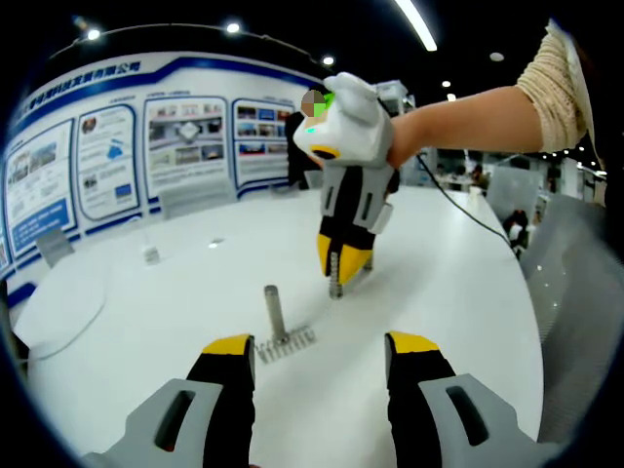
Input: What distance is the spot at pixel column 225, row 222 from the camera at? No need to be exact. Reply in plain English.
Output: Maybe 25 inches.
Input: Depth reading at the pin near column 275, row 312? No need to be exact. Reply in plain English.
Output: About 6 inches from the camera.
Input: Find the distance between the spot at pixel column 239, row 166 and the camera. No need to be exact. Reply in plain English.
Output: Around 85 inches.
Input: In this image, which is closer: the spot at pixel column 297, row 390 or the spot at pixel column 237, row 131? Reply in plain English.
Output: The spot at pixel column 297, row 390, by the look of it.
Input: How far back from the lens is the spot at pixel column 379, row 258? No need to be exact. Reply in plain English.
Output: Its depth is about 13 inches.
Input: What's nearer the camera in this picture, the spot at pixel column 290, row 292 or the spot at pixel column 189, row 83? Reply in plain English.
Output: the spot at pixel column 290, row 292
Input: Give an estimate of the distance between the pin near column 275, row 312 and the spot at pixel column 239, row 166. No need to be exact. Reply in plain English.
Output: 93 inches or so.
